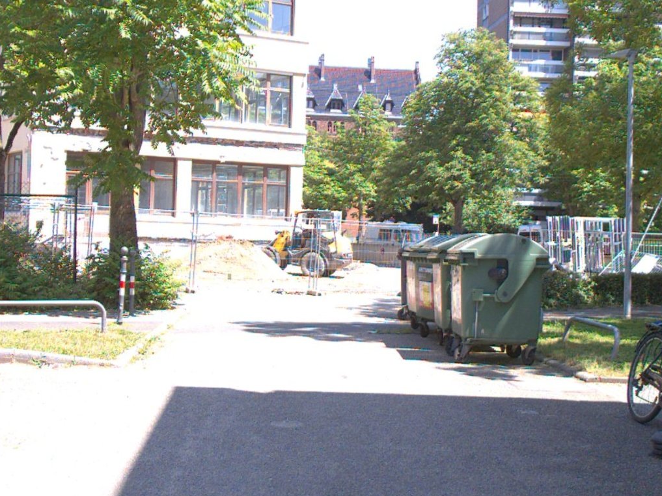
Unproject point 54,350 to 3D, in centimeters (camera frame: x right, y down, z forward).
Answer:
(-289, 102, 1088)

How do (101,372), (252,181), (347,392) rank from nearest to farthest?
(347,392) < (101,372) < (252,181)

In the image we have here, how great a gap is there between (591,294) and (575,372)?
12.6 meters

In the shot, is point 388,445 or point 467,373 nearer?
point 388,445

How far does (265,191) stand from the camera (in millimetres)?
49673

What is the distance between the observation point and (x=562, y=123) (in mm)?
23859

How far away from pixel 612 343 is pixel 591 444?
619 cm

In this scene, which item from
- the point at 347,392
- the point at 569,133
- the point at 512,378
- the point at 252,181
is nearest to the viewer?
the point at 347,392

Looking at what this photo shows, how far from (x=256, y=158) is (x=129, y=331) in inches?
1401

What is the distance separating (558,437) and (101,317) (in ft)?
34.1

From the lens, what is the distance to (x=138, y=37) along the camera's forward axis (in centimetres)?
1592

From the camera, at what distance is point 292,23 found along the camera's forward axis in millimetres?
50077

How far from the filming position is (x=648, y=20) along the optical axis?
67.9 feet

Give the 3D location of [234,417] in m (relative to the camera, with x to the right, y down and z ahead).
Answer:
(-0.76, 1.26, 8.25)

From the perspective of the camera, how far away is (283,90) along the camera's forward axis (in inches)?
1969

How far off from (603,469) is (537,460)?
16.0 inches

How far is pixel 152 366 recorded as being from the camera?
10.9 m

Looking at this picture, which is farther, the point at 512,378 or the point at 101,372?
the point at 512,378

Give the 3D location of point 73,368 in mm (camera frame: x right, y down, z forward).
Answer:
(-2586, 1155, 10447)

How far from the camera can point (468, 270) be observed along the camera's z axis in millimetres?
12196

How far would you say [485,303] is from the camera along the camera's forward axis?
12.2m

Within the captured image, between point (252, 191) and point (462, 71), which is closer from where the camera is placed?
point (252, 191)

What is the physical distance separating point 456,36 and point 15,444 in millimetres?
53884
